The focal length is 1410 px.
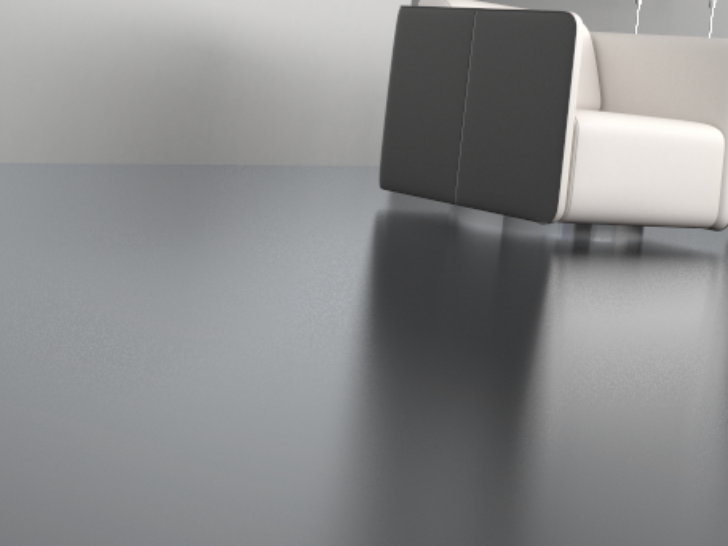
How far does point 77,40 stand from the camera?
16.1 ft

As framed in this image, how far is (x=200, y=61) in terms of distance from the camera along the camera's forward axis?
5.50 meters

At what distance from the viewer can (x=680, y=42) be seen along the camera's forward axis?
4.51 metres

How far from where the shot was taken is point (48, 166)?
4749mm

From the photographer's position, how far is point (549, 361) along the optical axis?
7.21 ft

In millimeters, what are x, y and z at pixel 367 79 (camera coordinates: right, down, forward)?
(14, -903, 6602)

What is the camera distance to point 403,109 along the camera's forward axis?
4.57 metres

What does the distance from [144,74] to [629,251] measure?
2.10 m

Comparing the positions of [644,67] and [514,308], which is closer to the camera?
[514,308]

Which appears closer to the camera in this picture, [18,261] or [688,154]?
[18,261]

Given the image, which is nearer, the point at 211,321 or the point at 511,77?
the point at 211,321

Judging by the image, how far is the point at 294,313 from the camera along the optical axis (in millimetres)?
2391

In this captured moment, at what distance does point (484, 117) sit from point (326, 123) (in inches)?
86.6

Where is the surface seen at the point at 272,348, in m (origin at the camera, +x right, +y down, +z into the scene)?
(-0.13, 0.10, 2.08)

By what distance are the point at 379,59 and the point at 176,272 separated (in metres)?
4.09

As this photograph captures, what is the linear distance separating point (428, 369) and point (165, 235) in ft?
4.39

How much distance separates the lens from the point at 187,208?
3895mm

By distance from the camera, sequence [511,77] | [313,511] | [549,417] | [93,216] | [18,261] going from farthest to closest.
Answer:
[511,77] → [93,216] → [18,261] → [549,417] → [313,511]

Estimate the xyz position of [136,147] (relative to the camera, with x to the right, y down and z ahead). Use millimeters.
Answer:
(-840, -464, 5272)

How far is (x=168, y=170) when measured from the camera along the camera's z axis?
5.16m

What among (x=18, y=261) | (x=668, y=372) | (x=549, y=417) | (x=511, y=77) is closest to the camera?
(x=549, y=417)

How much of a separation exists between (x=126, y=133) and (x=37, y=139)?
0.45 metres

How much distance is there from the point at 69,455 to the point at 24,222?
6.07 feet
